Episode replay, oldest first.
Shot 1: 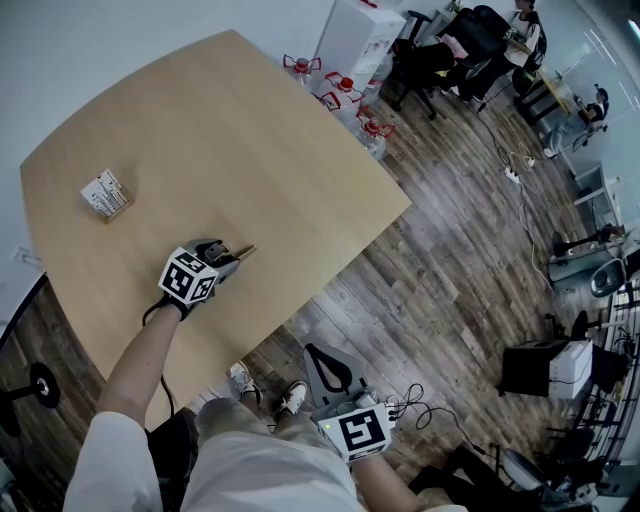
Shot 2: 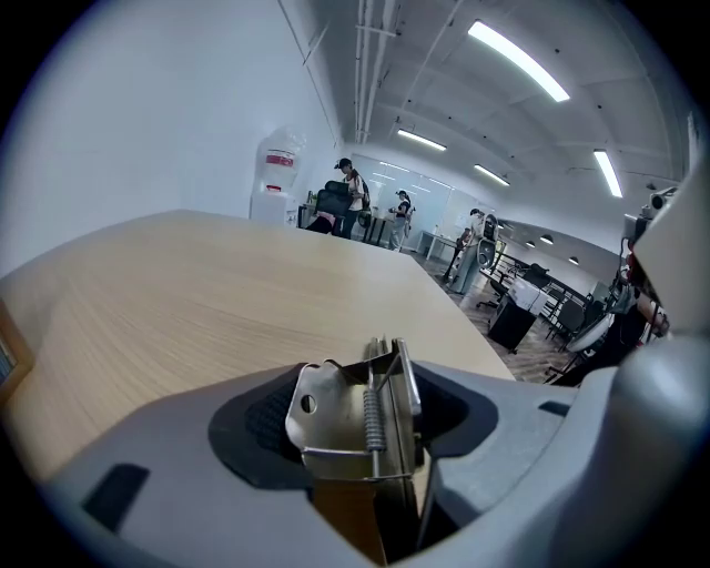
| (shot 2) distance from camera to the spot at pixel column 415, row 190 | 180 inches |
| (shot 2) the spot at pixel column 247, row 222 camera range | 20 inches |
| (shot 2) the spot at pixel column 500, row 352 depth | 55 inches |
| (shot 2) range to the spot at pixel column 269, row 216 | 44 inches |
